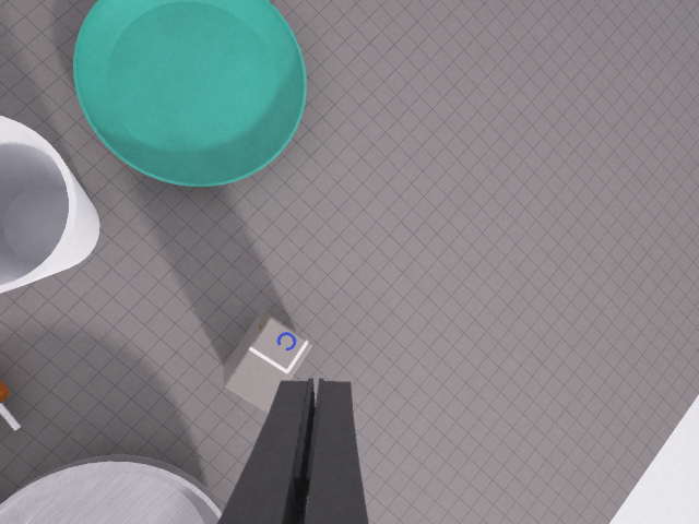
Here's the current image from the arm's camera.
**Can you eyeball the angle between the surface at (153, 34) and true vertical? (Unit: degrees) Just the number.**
90

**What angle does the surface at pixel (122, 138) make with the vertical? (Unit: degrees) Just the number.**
62

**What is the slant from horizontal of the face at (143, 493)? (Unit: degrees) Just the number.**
0

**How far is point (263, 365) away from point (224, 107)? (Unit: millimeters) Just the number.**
170

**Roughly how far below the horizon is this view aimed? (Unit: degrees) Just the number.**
76

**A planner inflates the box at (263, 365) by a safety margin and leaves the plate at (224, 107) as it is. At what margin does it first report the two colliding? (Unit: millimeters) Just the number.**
83

